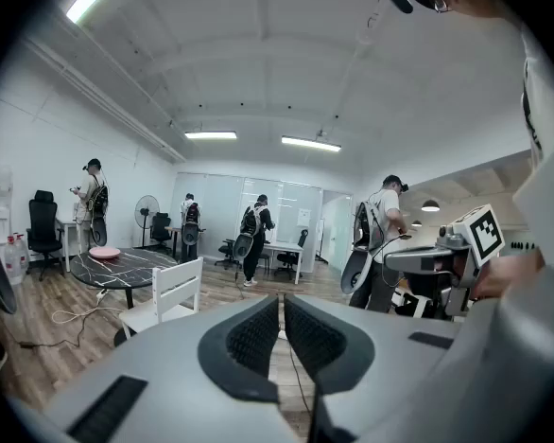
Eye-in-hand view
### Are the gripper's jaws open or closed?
The gripper's jaws are slightly open, with a narrow gap between them.

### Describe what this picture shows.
A gripper's dark jaws point into a white room with a wooden floor, where several people wearing gear on their backs stand near tables and chairs, with a pedestal fan by the wall.

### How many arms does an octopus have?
An octopus has eight arms.

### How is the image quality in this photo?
The photo is a wide fisheye view with dark corners, and it looks a little soft and grainy.

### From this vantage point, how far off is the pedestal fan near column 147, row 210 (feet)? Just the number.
8.7

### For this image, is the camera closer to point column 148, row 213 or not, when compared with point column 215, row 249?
yes

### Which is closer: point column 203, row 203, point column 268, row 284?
point column 268, row 284

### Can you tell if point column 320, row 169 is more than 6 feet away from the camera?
yes

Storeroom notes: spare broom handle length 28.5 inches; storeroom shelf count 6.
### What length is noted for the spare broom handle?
The spare broom handle is noted as 28.5 inches long.

